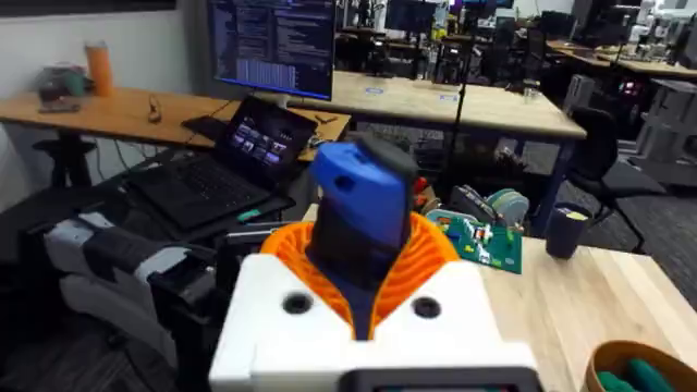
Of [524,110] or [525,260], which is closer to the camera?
[525,260]

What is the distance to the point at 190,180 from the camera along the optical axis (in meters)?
1.01

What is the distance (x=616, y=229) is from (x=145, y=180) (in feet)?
9.23

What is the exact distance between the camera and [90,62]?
1.91m

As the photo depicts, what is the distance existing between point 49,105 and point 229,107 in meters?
0.76

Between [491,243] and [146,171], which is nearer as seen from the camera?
[491,243]

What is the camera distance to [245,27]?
162.2 cm

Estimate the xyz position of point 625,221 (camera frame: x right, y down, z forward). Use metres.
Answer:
(1.703, 0.196, 2.487)

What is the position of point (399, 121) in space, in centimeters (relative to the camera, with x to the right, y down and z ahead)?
(24.9, -37.4, 216.1)

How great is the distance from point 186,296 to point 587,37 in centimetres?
615.5

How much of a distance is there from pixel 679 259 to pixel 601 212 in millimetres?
469

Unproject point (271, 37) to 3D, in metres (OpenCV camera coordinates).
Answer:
(-0.324, -0.609, 1.585)

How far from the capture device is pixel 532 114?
90.03 inches

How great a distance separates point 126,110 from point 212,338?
1703 mm

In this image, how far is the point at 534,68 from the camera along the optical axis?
4.95m

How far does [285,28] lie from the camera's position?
154.6cm

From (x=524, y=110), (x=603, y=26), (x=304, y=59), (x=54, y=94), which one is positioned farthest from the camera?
(x=603, y=26)

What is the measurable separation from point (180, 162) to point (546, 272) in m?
0.93

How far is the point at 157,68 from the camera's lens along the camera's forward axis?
9.324 feet

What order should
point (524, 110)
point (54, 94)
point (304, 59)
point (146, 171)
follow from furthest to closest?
point (524, 110) > point (54, 94) > point (304, 59) > point (146, 171)

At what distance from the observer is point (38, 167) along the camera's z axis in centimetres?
192.4

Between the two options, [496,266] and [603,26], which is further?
[603,26]

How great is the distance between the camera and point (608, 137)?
2132 millimetres
